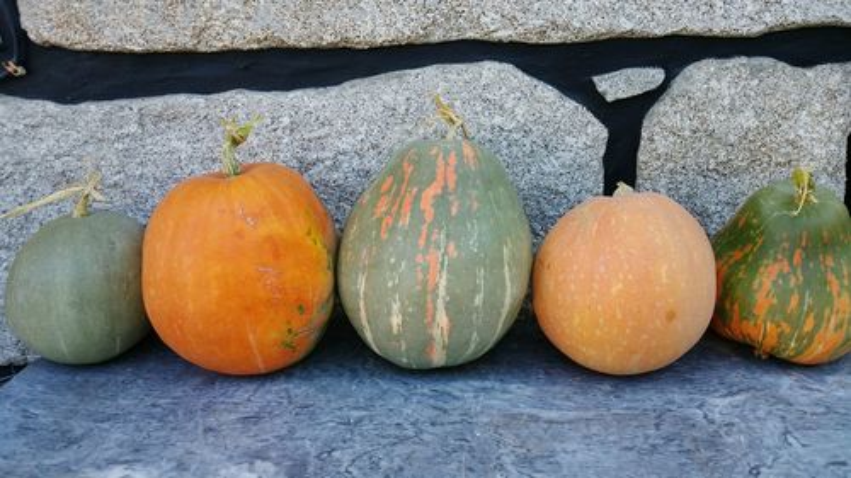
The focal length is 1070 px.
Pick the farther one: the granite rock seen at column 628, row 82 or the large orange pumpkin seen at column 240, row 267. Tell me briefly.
The granite rock is more distant.
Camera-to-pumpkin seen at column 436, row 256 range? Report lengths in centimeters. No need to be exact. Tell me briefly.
Its depth is about 108cm.
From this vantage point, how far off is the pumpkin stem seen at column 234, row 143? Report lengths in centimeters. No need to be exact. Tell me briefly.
I'd estimate 113cm.
